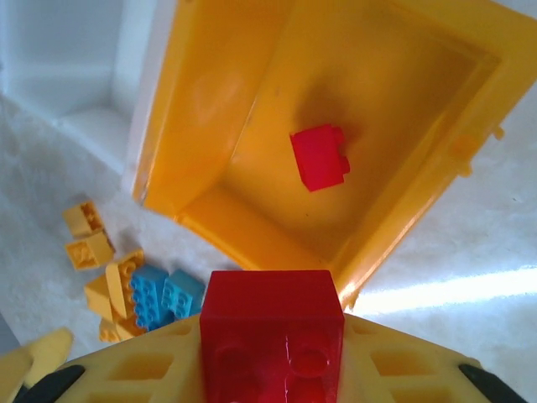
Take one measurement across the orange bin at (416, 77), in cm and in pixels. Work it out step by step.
Physical size ≈ 12.7 cm
Opposite edges: (158, 88), (469, 165)
Apparent size = √((469 - 158)² + (165 - 88)²) = 320 px
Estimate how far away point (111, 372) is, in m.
0.062
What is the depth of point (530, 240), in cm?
16.8
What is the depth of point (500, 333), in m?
0.192
